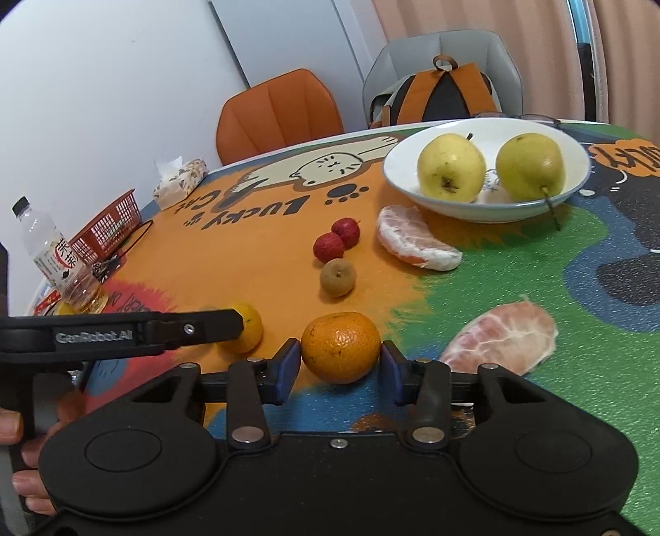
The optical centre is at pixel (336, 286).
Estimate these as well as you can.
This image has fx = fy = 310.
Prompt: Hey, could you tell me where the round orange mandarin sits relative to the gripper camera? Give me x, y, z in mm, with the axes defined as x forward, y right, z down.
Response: [131, 1, 33]

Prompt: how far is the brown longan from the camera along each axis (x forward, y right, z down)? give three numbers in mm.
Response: [218, -1, 4]

